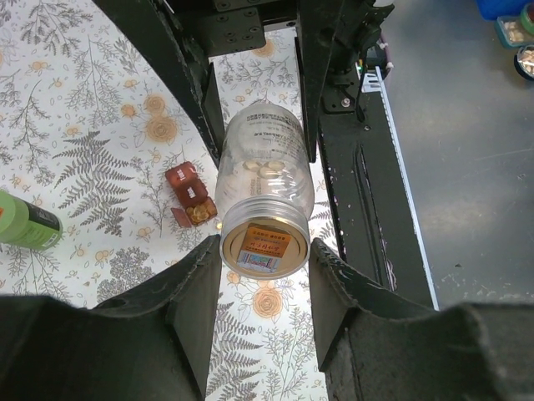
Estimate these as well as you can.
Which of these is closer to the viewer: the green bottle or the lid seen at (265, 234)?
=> The lid
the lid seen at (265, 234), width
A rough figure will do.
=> 0.04 metres
